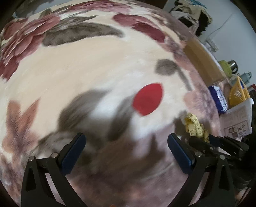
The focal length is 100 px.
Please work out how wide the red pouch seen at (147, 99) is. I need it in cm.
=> 3.9
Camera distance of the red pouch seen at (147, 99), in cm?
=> 13.9
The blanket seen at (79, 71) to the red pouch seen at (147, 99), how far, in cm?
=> 12.5
